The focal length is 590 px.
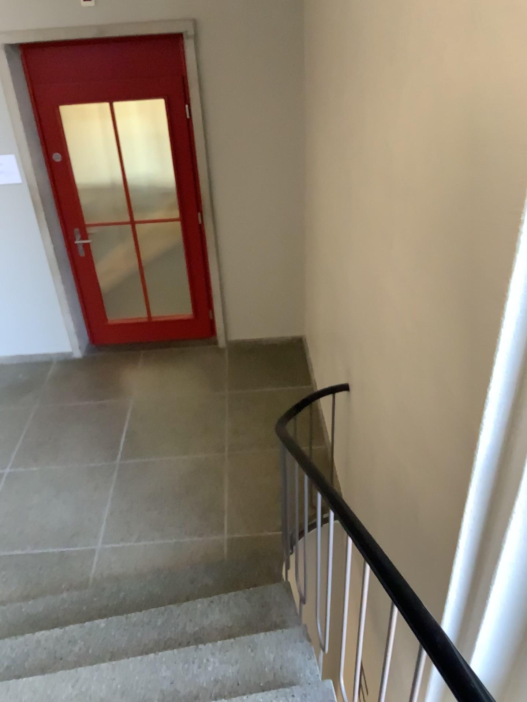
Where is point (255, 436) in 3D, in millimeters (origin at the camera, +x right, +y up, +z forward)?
(-49, -643, 4086)

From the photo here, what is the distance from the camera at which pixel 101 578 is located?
3100mm

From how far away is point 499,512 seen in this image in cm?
142

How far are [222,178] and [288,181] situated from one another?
0.49 metres

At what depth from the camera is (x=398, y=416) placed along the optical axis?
2070 millimetres

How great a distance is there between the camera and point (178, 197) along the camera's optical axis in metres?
4.55

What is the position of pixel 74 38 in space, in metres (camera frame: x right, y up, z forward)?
(-1.22, 1.97, 3.81)

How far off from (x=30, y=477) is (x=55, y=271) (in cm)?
163

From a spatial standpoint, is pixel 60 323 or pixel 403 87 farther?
pixel 60 323

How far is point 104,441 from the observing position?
410 cm

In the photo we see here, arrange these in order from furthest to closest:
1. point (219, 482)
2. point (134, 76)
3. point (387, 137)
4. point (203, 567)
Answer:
point (134, 76) > point (219, 482) > point (203, 567) > point (387, 137)

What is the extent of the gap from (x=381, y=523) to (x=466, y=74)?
5.81 feet

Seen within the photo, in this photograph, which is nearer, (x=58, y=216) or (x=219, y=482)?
(x=219, y=482)

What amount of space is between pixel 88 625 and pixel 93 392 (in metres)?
2.13

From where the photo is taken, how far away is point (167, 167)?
14.5 ft

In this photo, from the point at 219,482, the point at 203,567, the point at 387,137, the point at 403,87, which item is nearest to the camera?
the point at 403,87

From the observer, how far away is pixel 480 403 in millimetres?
1285

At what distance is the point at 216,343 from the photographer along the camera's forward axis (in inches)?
197

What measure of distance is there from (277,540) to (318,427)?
2.29ft

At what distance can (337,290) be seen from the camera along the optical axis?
3.19 meters

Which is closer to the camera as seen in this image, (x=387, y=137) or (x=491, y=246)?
(x=491, y=246)

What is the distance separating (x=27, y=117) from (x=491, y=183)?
3.81 m

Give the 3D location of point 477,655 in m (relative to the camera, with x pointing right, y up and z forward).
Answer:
(0.61, -0.89, 1.68)
